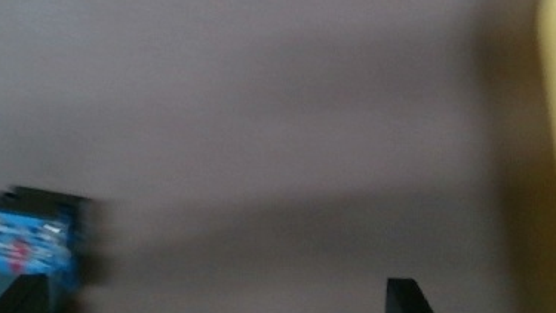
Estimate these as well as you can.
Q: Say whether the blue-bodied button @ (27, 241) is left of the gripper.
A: yep
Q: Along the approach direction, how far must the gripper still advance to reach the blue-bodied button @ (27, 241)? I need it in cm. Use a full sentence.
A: Along where the gripper points, the separation between its tips and the blue-bodied button @ (27, 241) is 5.9 cm.
